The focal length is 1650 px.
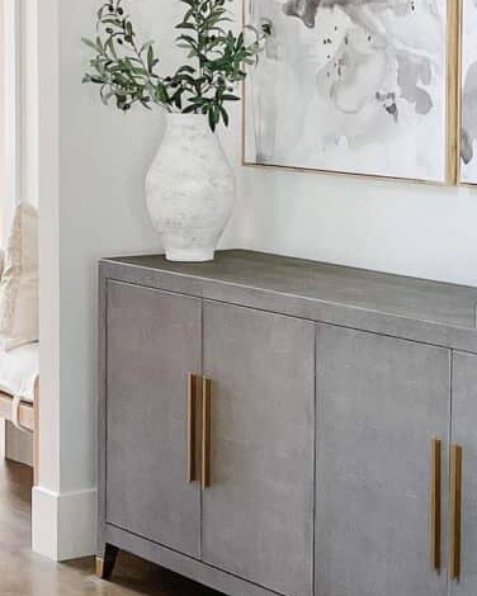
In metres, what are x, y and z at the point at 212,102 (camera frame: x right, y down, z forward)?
(-0.07, -0.51, 4.31)

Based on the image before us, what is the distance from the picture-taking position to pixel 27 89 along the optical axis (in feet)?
17.4

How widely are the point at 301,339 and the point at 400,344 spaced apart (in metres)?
0.34

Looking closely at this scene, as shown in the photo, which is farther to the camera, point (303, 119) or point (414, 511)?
point (303, 119)

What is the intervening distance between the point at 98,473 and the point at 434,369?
1413 mm

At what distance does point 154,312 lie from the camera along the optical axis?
4.20 m

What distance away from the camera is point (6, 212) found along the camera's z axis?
5417mm

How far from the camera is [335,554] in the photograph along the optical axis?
365cm

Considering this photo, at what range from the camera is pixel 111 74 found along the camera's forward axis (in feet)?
14.2

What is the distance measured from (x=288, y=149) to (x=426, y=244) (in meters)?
0.58

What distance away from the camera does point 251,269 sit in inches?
164

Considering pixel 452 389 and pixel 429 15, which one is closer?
pixel 452 389

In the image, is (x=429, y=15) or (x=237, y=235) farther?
(x=237, y=235)

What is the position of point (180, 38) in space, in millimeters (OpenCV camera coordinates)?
(-151, -676, 4292)

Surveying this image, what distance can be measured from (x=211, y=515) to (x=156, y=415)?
0.32 m

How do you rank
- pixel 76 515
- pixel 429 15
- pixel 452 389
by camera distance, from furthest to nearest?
pixel 76 515 > pixel 429 15 > pixel 452 389

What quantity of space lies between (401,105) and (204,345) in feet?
2.47

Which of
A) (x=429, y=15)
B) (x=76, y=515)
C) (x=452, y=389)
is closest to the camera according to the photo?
(x=452, y=389)

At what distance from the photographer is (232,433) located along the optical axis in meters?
3.95

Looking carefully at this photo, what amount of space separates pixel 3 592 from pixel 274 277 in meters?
1.10

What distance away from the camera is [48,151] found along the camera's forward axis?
14.6 feet

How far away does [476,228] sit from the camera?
3850mm

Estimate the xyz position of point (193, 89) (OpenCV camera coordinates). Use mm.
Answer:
(-122, -563, 4449)
